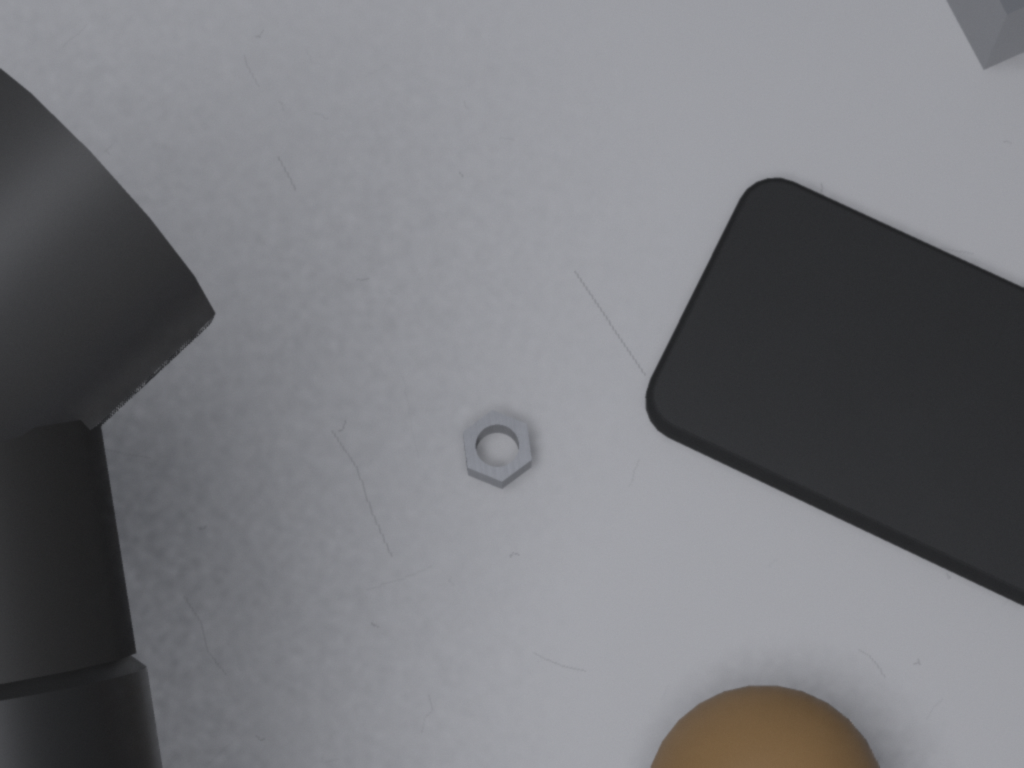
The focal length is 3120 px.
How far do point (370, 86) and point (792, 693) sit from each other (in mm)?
198

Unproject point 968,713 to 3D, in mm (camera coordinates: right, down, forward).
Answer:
(112, 81, 767)

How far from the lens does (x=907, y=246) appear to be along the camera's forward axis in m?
0.79

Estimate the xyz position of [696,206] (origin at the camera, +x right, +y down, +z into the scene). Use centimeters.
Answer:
(4.7, -4.6, 80.1)

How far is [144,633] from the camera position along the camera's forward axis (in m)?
0.77

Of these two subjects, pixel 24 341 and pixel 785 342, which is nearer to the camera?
pixel 24 341

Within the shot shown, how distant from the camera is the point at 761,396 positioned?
0.78 m

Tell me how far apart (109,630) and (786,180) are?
26.5cm

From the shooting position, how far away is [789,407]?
0.78m

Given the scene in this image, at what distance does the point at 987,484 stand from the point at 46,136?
0.946ft

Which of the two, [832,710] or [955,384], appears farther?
[955,384]

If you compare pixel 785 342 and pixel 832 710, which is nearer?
pixel 832 710

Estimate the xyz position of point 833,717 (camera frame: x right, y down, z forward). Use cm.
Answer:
(7.4, 7.7, 72.2)

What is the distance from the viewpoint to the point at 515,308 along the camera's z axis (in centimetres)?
79.3

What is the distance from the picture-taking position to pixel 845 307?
78.5 centimetres

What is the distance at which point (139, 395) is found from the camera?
787mm

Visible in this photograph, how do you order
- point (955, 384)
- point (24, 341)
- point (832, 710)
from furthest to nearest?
point (955, 384) → point (832, 710) → point (24, 341)

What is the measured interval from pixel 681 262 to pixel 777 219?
2.7 cm

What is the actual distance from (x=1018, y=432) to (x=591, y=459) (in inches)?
4.19

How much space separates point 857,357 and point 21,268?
0.885ft

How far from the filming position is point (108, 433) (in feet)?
2.57

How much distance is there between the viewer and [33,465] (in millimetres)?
589

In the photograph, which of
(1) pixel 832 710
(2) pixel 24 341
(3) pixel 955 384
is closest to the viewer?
(2) pixel 24 341
